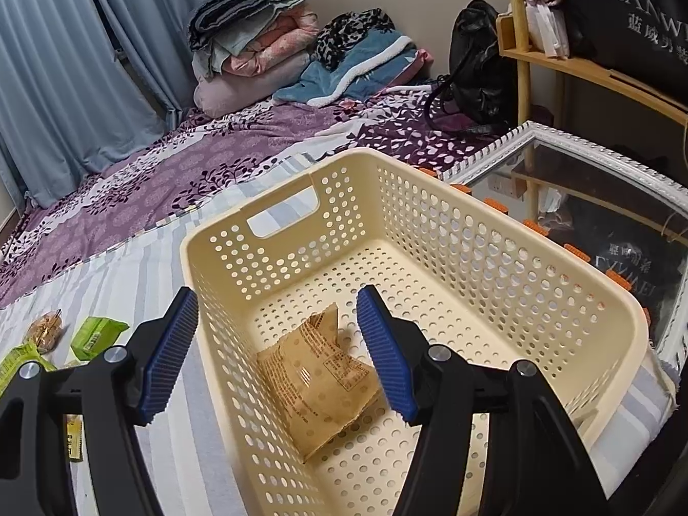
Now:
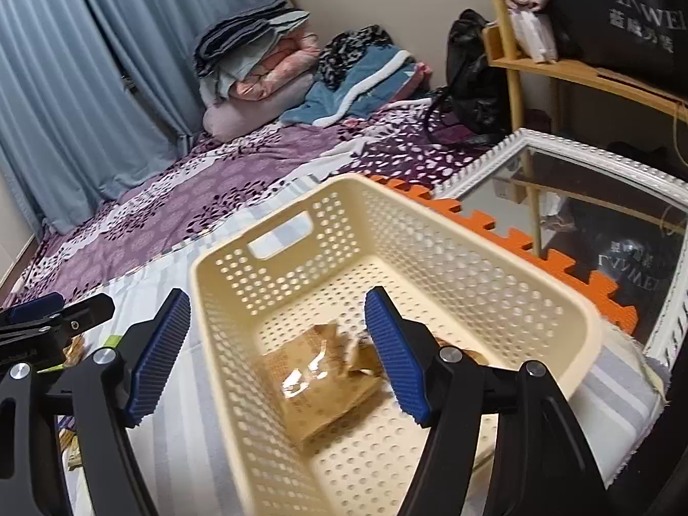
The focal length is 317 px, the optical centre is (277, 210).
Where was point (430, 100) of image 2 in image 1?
[431, 87]
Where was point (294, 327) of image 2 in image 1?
[293, 315]
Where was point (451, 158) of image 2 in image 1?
[452, 146]
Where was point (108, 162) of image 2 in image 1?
[94, 134]
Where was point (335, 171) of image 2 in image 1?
[331, 151]
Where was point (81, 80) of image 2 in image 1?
[71, 50]
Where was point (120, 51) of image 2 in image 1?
[113, 21]
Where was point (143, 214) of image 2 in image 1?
[128, 188]
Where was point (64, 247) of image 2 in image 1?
[45, 221]
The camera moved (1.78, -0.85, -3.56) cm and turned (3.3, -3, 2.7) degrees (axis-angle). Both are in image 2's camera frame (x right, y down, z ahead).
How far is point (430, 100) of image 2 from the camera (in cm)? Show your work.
In image 1: (431, 87)
Lens distortion: too large to triangulate
Depth by eye: about 92.0 cm
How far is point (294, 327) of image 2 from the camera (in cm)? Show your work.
In image 1: (293, 315)
Lens distortion: small
Corrected for the turn = (293, 315) rotated by (-3.3, 3, -2.7) degrees = (316, 335)
Parallax in x = 316 - 294 = 22 px
Pixels from centre = 316 - 277 = 39 px
Depth = (focal length * move right - pixels from centre * move ahead) / parallax = (317 * 1.78 - 39 * (-3.56)) / 22 = (564.26 - (-138.84)) / 22 = 703.1 / 22 = 32.0 cm
